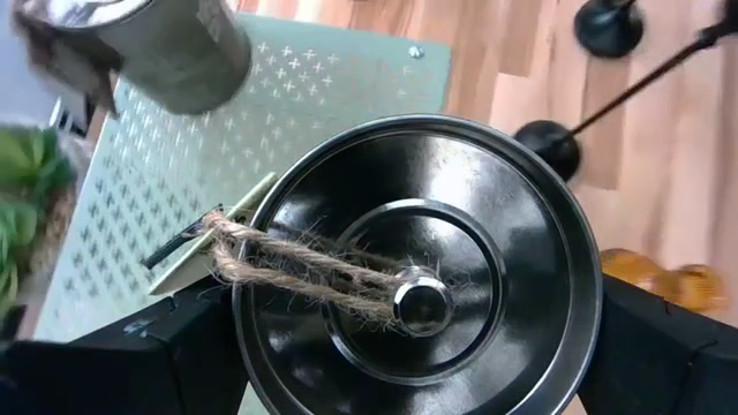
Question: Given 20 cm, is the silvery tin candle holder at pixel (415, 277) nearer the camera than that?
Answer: Yes

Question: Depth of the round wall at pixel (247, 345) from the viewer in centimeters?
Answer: About 8.0 cm from the camera.

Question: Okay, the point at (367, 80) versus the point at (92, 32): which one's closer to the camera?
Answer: The point at (92, 32) is closer.

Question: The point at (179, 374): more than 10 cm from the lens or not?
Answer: No

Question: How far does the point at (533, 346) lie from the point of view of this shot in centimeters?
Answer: The point at (533, 346) sits about 8.7 cm away.

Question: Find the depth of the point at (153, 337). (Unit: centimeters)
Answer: Maybe 6.0 cm.

